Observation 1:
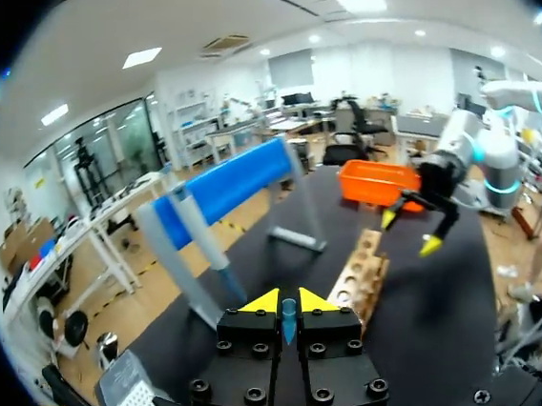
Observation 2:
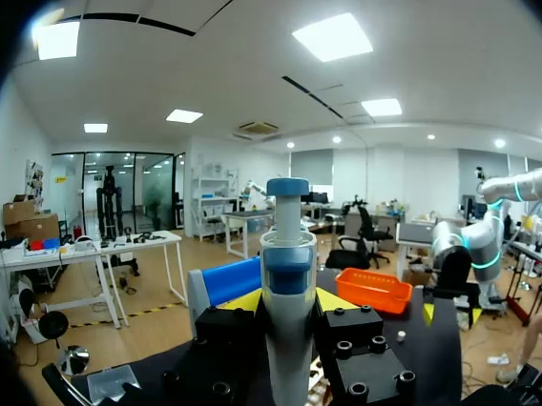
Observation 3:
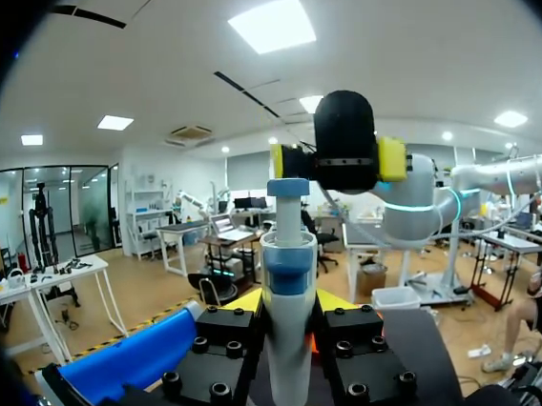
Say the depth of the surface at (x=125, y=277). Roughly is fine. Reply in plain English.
Roughly 102 inches.
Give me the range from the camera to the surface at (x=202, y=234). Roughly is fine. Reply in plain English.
I'd estimate 189 inches.
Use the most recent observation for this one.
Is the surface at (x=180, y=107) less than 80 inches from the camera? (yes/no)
no
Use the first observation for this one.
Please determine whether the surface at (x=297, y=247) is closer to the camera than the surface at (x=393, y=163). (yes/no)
yes
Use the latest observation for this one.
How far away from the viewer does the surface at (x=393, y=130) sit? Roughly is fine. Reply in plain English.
Around 138 inches.
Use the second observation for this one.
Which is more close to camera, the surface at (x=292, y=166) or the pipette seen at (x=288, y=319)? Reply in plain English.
That would be the pipette seen at (x=288, y=319).
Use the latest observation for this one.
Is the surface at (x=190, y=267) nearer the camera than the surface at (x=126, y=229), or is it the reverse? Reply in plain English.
I'd say the surface at (x=190, y=267).
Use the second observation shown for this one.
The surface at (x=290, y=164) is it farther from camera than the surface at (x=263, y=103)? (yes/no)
yes
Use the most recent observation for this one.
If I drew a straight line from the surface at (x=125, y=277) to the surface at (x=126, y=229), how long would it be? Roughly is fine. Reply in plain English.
Roughly 67 inches in a straight line.
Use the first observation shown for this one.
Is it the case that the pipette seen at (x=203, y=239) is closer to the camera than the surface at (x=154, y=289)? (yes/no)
yes
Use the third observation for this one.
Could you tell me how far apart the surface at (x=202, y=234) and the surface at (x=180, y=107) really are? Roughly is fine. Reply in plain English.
My estimate is 123 inches.
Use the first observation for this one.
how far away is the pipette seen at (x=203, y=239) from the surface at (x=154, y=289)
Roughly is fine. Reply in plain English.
I get 65 inches.
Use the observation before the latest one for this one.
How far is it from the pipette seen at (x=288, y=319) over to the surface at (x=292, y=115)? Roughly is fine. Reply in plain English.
It's about 157 inches.
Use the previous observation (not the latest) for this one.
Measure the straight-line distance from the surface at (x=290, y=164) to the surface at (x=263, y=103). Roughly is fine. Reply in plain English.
Best guess: 147 inches.
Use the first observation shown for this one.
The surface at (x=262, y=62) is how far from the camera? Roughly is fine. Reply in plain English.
Close to 204 inches.
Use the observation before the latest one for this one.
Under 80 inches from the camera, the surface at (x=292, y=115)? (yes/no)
no
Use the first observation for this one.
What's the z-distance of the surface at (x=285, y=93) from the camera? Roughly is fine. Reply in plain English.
Close to 217 inches.
